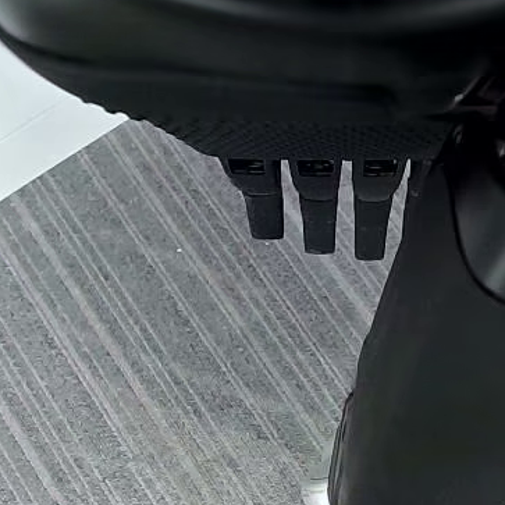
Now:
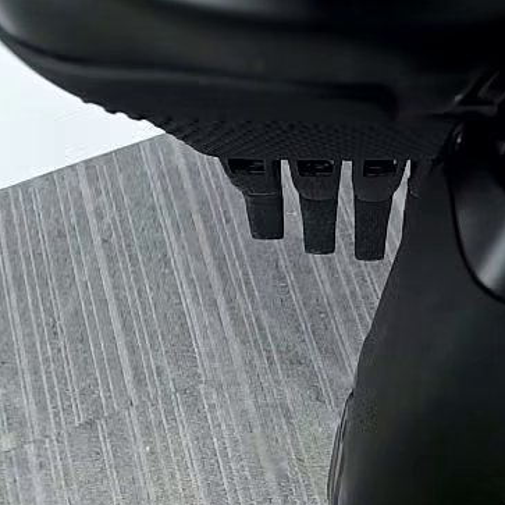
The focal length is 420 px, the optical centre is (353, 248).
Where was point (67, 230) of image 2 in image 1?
out of view
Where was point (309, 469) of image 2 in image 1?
out of view
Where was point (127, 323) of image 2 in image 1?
[26, 423]
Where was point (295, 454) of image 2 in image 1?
[252, 500]
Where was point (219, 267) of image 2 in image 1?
[113, 332]
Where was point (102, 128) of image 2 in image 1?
out of view
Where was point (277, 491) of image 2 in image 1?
out of view
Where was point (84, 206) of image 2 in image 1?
out of view
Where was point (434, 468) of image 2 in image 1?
on the gripper
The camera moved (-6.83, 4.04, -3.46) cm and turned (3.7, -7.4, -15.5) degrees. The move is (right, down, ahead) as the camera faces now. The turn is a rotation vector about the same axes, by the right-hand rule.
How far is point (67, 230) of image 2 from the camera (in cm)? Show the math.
Match in image 1: out of view, so can't triangulate
Estimated depth ~ 64.6 cm
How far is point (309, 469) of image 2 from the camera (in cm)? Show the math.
Match in image 1: out of view, so can't triangulate
Estimated depth ~ 56.3 cm
